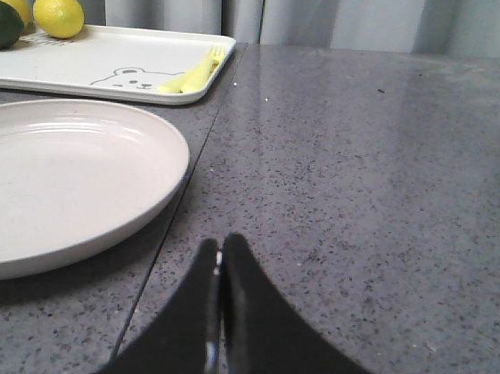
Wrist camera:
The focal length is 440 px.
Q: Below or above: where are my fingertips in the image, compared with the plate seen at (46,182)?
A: below
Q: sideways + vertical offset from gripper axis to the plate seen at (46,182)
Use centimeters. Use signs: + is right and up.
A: (-11.7, -5.0)
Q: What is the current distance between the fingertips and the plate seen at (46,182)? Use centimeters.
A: 20.6
